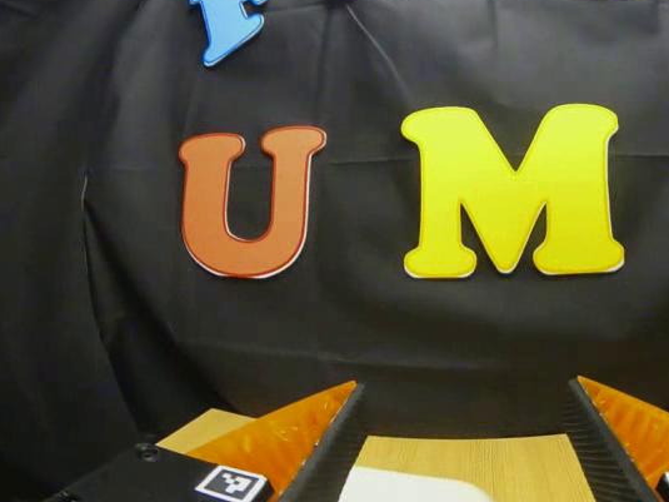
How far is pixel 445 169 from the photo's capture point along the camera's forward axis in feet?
1.62

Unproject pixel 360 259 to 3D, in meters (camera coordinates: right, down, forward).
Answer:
(0.035, 0.014, 0.540)

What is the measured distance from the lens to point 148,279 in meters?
0.64

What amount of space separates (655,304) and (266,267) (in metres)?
0.57

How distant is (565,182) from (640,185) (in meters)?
0.12

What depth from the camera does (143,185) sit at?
1.973 feet

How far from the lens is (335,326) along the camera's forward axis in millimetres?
564

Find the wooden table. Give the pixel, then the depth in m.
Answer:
(540, 481), 0.382 m

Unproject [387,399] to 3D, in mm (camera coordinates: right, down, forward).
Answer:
(63, 253, 558)

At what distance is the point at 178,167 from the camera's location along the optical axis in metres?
0.61

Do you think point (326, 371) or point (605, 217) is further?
point (326, 371)

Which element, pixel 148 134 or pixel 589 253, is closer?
pixel 589 253

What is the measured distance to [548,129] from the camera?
448 mm

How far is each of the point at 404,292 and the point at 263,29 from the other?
1.728ft

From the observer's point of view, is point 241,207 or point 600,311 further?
point 241,207

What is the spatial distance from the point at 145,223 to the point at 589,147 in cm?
69.1

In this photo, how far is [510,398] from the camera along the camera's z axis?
506mm

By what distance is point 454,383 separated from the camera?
1.719ft
